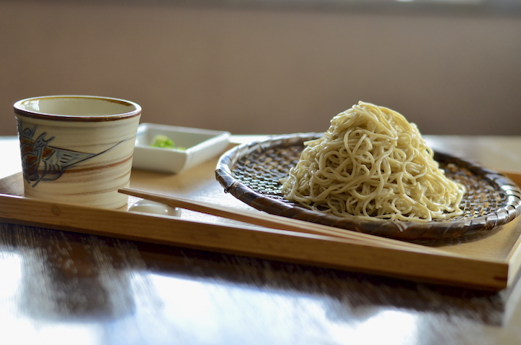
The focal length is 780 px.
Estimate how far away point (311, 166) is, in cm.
61.3
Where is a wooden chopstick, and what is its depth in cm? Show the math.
Position in the image: (278, 223)
Endpoints: (119, 191), (451, 254)
Apparent size = √((451 - 119)² + (254 - 191)²) = 338 px
Actual size ≈ 21.2 cm
Depth = focal length · actual size / apparent size = 780 · 21.2 / 338 = 48.9 cm
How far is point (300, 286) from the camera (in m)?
0.459
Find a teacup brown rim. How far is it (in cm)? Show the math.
Position in the image: (78, 118)
Endpoints: (14, 109), (140, 111)
Apparent size = √((140 - 14)² + (111 - 109)²) = 126 px
Actual size ≈ 8.3 cm
Depth = focal length · actual size / apparent size = 780 · 8.3 / 126 = 51.4 cm
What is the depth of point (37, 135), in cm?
51.2
